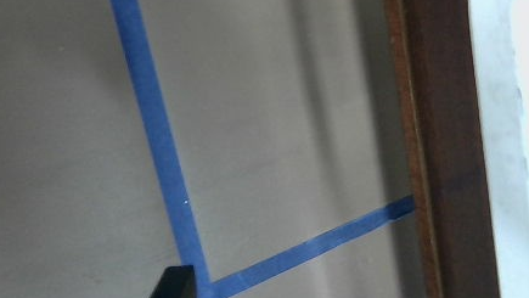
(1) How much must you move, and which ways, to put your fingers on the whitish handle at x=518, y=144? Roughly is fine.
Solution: 3 cm to the right, 4 cm up and 3 cm back to get there.
